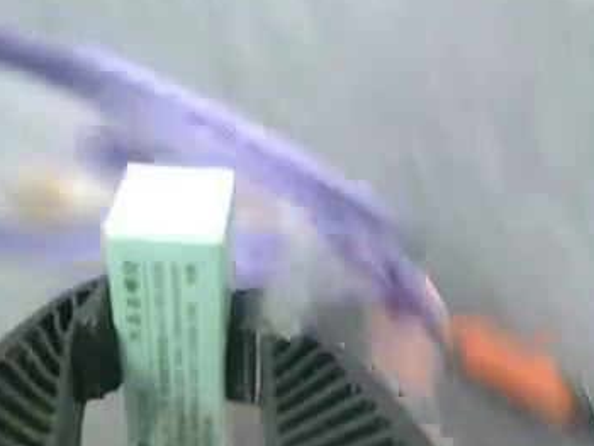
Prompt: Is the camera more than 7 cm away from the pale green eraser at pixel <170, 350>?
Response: Yes

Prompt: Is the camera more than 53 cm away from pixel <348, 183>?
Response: No

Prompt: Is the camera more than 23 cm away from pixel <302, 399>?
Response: No

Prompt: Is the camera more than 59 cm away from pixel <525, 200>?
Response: No

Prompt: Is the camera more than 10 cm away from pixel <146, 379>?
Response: Yes

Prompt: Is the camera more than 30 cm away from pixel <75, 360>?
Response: No

